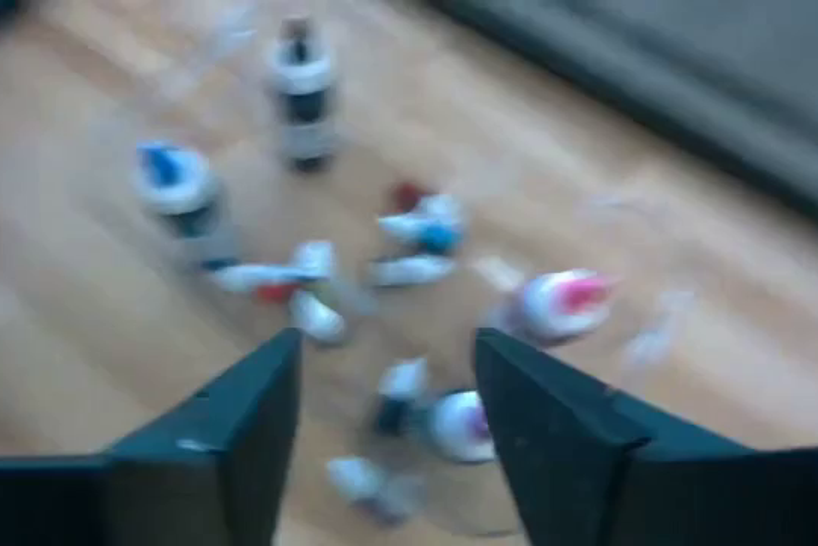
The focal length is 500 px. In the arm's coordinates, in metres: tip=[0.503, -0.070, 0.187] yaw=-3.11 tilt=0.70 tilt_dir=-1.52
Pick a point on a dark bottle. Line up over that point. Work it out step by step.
Dark bottle: at (302, 65)
Going straight down, the gripper lands at: (378, 412)
Offset right in the image ~ -0.040 m
Offset up in the image ~ 0.171 m
Image right, in the arm's axes = (cos(yaw), sin(yaw)) = (cos(-3.11), sin(-3.11)) = (-1.000, -0.032)
Image up, in the arm's axes = (-sin(yaw), cos(yaw)) = (0.032, -1.000)
Move = offset right * image right + offset up * image up = -0.040 * (-1.000, -0.032) + 0.171 * (0.032, -1.000) = (0.045, -0.170) m
Target = tip + move = (0.503, -0.070) + (0.045, -0.170) = (0.548, -0.240) m
Distance to move = sqrt(0.045**2 + (-0.170)**2) = 0.176 m
Already lined up (within 0.02 m)? 0.176 >= 0.02, so no
